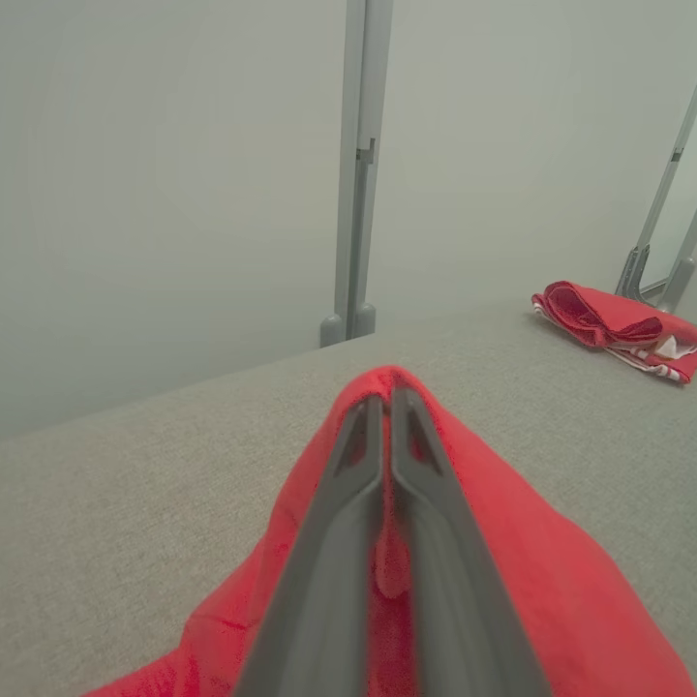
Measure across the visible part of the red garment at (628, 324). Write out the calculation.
True span ≈ 5.6 cm
Edge pixels: (617, 354), (638, 302)
Span in pixels = √((638 - 617)² + (354 - 302)²) = 56 px
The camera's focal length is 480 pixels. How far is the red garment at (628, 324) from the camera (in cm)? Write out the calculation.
Distance = focal length · true span / span in pixels = 480 · 5.6 / 56 = 48.0 cm
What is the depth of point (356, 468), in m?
0.08
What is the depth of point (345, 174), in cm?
66.3
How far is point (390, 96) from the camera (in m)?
0.65
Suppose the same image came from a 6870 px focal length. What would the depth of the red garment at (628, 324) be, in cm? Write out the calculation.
Distance = focal length · true span / span in pixels = 6870 · 5.6 / 56 = 687.0 cm
